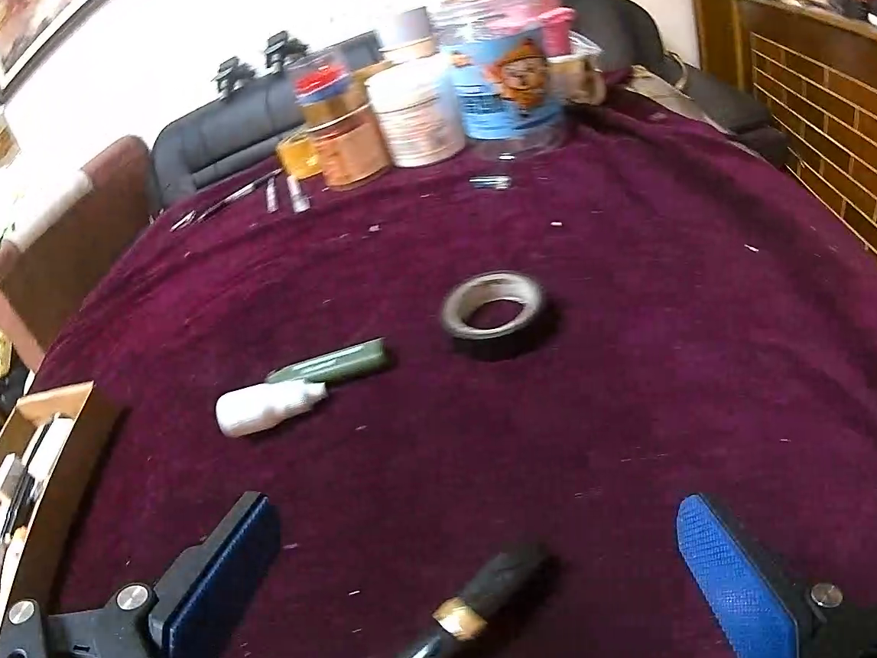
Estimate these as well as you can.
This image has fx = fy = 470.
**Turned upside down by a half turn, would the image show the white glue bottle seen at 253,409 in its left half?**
no

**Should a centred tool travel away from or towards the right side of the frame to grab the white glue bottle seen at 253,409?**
away from

